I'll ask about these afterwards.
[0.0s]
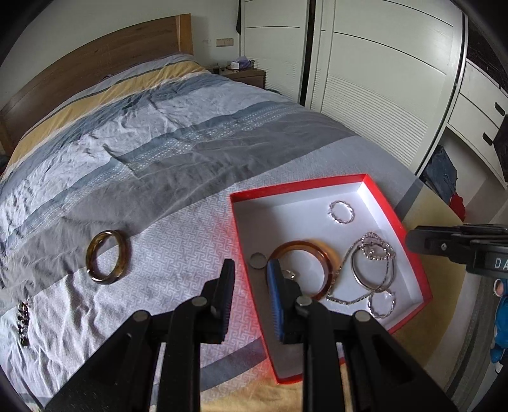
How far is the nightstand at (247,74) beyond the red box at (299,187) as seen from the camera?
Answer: Around 102.1 centimeters deeper.
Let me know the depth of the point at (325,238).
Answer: Looks like 23.0 centimeters.
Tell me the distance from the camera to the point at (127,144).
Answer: It's 38.5 centimeters away.
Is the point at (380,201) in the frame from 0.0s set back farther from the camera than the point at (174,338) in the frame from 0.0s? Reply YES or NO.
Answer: YES
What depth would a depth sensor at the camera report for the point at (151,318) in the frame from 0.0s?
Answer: 6.4 centimeters, roughly.
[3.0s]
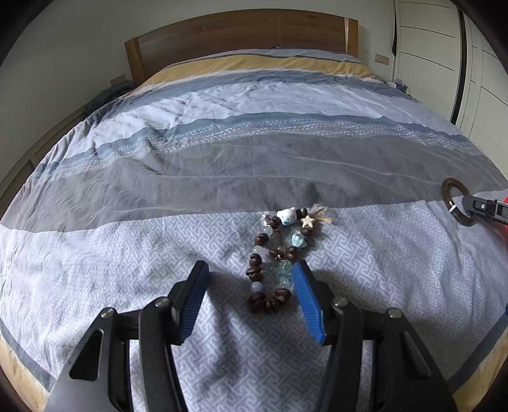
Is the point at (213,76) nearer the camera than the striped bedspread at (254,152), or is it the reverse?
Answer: The striped bedspread at (254,152) sits closer.
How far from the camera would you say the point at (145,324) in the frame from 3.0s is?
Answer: It's roughly 5.8 centimeters from the lens.
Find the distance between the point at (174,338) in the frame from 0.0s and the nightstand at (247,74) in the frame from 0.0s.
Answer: That's roughly 166.2 centimeters.
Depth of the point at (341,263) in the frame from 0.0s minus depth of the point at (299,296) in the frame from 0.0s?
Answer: Looks like 12.5 centimeters.
